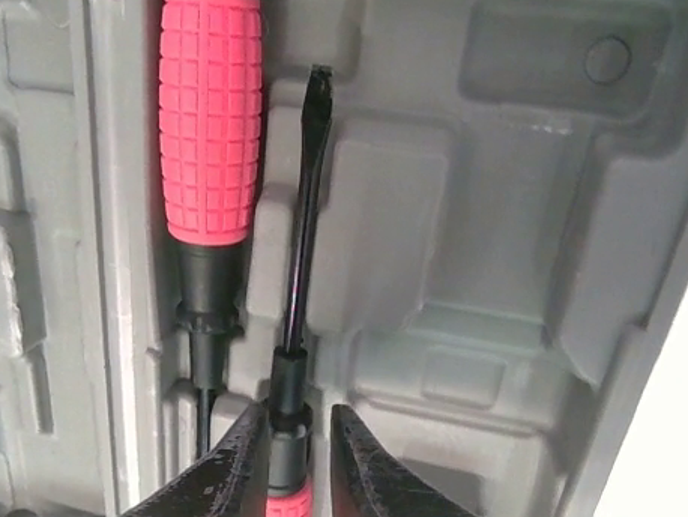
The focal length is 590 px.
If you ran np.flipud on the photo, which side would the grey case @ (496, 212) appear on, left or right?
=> right
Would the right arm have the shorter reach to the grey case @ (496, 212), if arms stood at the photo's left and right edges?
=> yes
